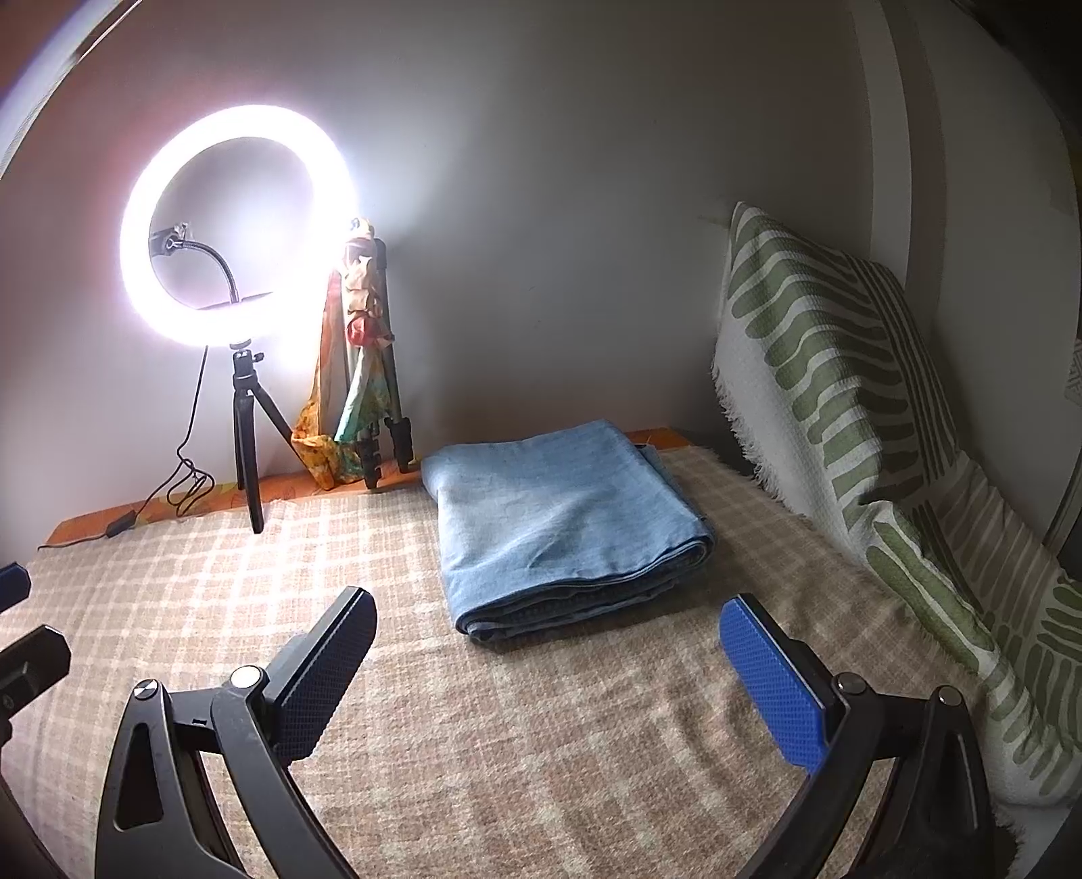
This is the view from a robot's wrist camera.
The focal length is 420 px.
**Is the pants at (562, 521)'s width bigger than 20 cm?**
yes

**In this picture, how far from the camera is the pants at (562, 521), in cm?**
37.6 cm

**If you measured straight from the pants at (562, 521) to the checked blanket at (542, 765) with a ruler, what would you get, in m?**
0.214 m

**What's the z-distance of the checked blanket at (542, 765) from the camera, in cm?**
21.5 cm

